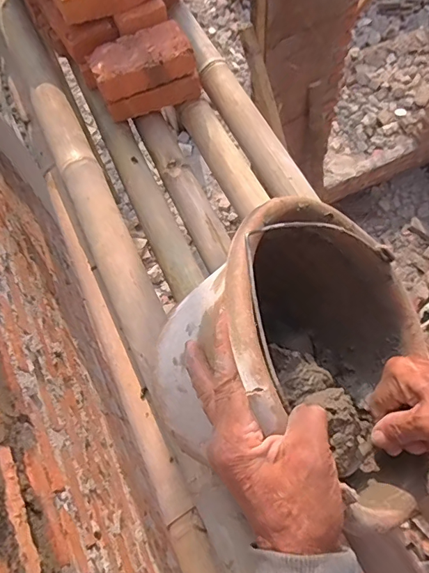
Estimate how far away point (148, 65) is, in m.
0.680
